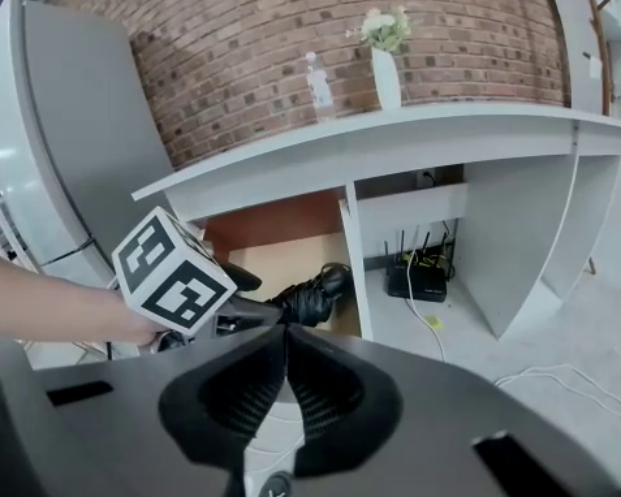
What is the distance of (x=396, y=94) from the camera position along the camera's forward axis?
47.3cm

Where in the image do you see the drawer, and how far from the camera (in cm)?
[271,253], 41.3 cm

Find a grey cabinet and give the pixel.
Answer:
[69, 138]

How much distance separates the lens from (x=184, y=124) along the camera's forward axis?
63.0 cm

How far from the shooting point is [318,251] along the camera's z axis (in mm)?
391

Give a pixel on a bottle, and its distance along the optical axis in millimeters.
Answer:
[320, 91], 483 millimeters

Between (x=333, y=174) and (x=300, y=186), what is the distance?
0.168 ft

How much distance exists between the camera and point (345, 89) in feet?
1.90

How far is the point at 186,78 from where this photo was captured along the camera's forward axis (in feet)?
1.71

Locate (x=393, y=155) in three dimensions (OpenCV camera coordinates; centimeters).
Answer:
(11.8, -12.5, 24.6)

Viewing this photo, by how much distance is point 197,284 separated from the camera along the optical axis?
134 millimetres

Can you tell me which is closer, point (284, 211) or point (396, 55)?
point (284, 211)

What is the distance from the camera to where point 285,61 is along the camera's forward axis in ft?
1.70

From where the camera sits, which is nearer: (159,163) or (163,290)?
(163,290)

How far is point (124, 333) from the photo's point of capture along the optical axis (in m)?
0.13

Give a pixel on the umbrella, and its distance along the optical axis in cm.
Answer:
[313, 297], 29.1 cm

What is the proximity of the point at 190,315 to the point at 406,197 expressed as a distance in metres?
0.76

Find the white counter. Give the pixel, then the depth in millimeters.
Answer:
[396, 146], 237 millimeters

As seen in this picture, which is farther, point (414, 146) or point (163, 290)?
point (414, 146)

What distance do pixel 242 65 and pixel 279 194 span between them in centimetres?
66.2

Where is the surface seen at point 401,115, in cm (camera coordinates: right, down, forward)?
(9.5, -13.0, 16.4)

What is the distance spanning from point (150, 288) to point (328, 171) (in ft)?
0.80
